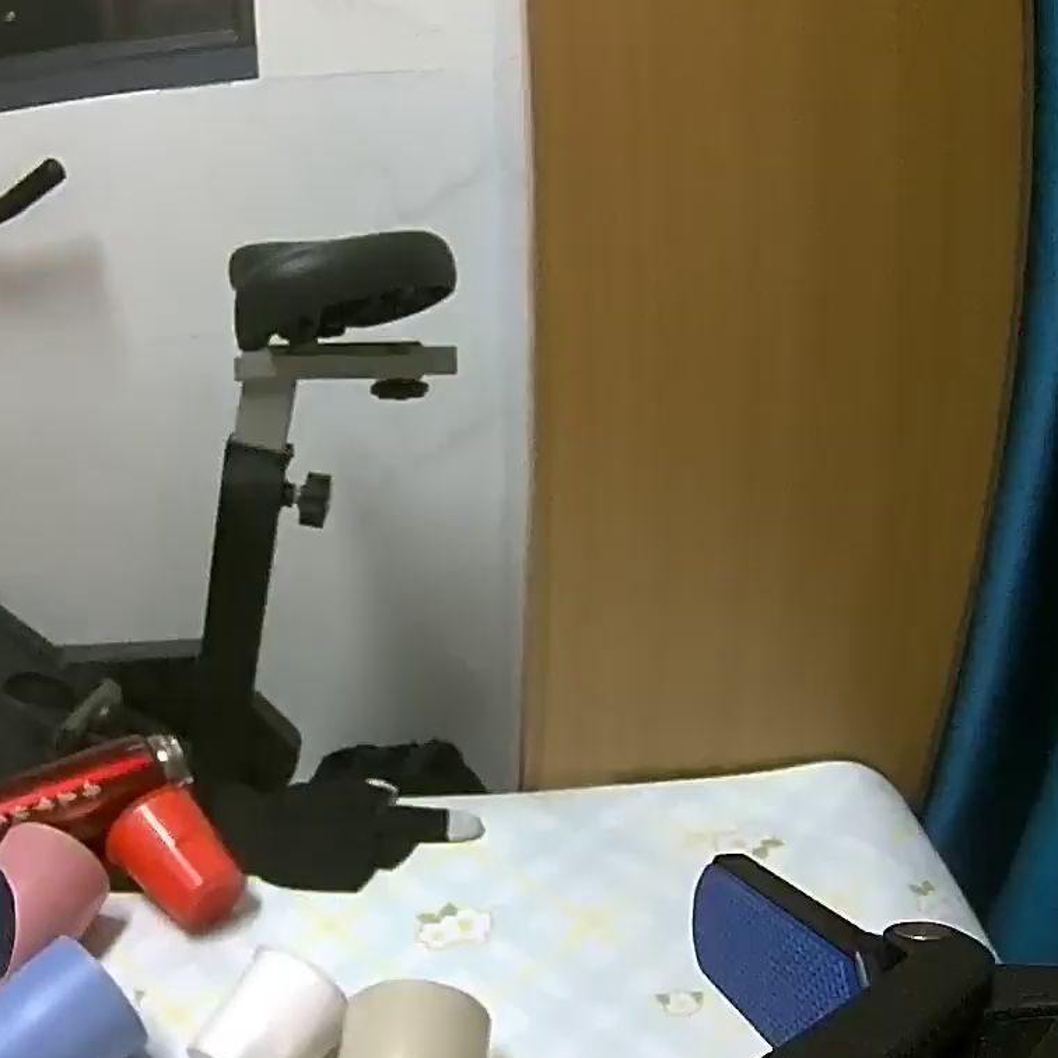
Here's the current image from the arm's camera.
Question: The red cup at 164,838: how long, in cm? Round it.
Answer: 9 centimeters.

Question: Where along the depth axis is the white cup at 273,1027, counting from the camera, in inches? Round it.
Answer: 19 inches.

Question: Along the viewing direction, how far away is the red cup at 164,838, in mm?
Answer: 611 millimeters.

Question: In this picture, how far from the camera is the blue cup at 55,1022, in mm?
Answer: 473 millimeters.

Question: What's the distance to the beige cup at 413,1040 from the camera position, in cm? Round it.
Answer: 46 centimeters.

